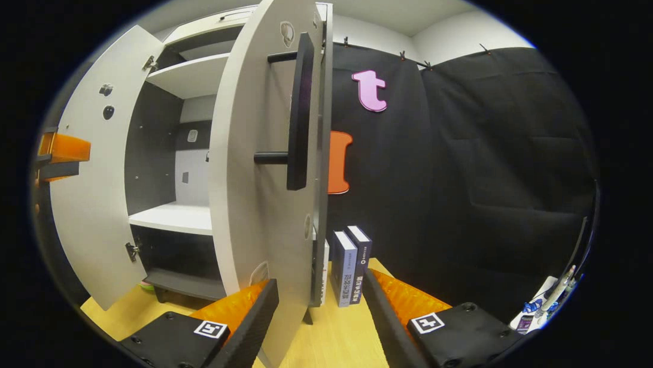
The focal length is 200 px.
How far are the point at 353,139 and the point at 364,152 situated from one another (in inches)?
3.41

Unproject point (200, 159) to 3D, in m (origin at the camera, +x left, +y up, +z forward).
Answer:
(0.448, 0.108, 0.576)

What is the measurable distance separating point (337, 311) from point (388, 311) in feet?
1.891

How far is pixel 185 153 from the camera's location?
1.814 ft

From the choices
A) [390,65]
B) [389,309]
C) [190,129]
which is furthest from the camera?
[390,65]

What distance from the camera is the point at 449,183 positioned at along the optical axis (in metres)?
0.874

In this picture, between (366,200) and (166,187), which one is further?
(366,200)

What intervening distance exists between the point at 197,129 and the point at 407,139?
99.0cm

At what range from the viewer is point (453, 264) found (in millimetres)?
781

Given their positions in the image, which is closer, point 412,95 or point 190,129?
point 190,129

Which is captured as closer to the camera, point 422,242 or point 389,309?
point 389,309

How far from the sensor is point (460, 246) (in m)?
0.775

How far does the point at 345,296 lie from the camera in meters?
0.522

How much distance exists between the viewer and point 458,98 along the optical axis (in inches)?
31.53

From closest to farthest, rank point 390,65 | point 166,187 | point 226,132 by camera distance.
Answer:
point 226,132 → point 166,187 → point 390,65

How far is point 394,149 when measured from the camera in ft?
3.073

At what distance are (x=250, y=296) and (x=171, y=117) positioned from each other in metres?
0.716

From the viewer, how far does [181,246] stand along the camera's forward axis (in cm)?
52.8

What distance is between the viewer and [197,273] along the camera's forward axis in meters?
0.407

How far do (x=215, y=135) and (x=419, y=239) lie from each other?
1.129 metres

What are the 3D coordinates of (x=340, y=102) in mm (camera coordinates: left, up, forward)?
(-77, 466, 880)

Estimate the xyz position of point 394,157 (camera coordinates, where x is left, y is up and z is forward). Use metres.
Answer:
(-0.349, 0.155, 0.937)

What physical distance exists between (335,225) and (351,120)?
1.914 feet
